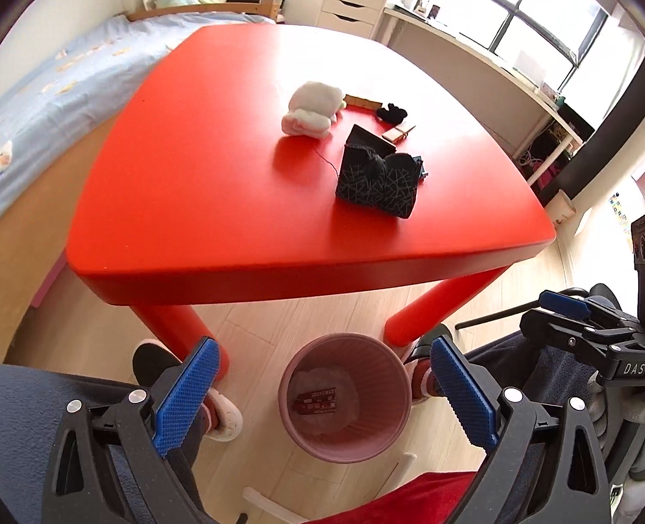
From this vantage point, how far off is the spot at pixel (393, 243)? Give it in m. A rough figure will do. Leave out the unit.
0.16

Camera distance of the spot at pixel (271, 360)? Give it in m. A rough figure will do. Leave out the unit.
0.55

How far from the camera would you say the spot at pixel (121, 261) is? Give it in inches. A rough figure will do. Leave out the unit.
5

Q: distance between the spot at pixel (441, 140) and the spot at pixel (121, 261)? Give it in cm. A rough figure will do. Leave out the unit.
33

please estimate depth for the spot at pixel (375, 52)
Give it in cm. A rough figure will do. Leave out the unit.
46

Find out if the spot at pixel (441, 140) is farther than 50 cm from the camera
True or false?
False.

